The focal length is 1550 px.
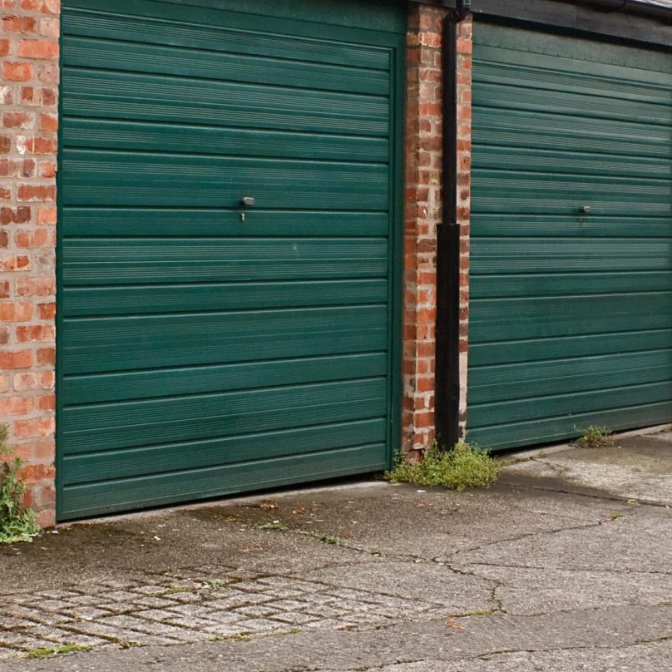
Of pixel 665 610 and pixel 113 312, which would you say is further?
pixel 113 312

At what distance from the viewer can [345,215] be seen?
32.5 feet

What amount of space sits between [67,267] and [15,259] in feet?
1.49

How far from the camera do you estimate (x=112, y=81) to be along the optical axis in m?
8.39

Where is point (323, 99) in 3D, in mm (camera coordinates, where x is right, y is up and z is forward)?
(-83, 1479, 9705)

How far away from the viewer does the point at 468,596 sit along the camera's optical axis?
679 cm

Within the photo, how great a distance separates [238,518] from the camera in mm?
8647

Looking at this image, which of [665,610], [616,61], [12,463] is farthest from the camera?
[616,61]

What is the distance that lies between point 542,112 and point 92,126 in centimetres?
439

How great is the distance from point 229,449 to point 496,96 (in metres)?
3.55

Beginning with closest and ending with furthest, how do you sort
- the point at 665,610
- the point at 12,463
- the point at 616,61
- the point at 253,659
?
1. the point at 253,659
2. the point at 665,610
3. the point at 12,463
4. the point at 616,61

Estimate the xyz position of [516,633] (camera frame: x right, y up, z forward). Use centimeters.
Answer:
(70, -116, 612)

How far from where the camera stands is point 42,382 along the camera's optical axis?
312 inches

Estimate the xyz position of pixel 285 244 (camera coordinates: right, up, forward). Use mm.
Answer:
(-309, 557, 9482)

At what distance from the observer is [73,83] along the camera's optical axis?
816cm

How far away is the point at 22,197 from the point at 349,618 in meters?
2.89

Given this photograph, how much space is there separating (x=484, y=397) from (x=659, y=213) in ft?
9.70

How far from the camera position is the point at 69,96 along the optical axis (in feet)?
26.7

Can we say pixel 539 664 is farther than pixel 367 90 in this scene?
No

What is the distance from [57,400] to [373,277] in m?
2.73

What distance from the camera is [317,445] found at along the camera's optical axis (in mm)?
9770

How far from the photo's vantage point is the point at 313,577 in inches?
280

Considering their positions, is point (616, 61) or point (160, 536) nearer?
point (160, 536)
